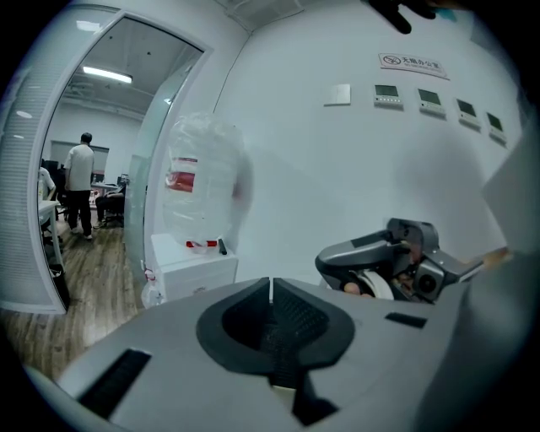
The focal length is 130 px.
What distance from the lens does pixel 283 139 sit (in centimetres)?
40.8

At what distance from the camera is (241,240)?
1.643ft

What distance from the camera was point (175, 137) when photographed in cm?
29.8

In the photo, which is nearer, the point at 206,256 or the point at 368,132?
the point at 368,132

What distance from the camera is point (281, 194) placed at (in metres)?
0.407

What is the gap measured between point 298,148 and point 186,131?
1.116 ft

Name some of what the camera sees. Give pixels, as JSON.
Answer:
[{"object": "clear bottle", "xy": [202, 174]}, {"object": "person", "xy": [80, 182]}]

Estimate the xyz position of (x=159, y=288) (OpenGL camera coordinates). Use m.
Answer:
(-0.391, -0.257, -0.333)

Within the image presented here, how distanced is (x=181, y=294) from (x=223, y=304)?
0.409 metres

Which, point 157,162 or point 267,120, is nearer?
point 267,120

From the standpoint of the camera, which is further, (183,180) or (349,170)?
(183,180)

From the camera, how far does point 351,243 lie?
127 mm

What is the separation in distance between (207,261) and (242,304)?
39.8 cm

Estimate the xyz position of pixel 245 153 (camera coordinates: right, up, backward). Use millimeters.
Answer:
(-103, 278, -513)

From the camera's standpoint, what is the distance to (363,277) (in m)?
0.112

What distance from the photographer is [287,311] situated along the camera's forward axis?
8.4 centimetres

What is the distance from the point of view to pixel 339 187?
1.005 feet

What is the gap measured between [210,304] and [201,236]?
0.371 metres
